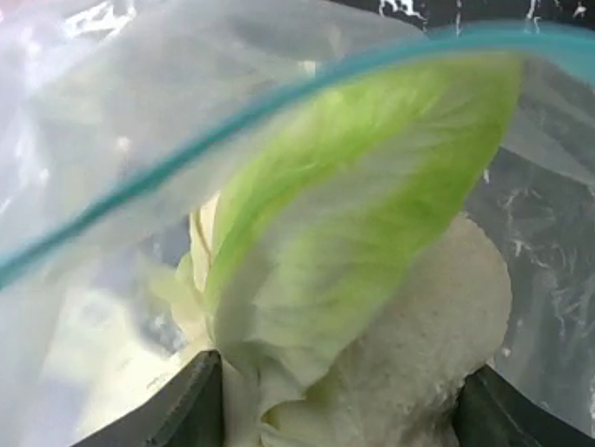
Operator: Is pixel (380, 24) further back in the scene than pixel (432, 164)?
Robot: yes
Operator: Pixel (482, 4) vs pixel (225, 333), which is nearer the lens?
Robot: pixel (225, 333)
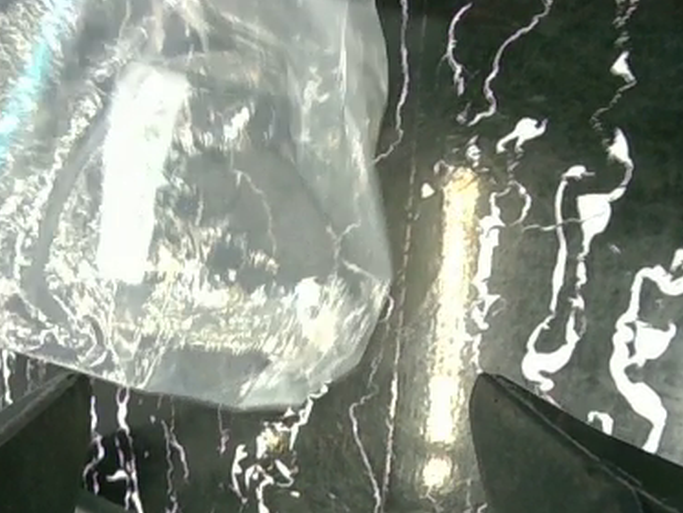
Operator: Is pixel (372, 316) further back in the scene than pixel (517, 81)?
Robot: yes
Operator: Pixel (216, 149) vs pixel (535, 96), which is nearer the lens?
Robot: pixel (535, 96)
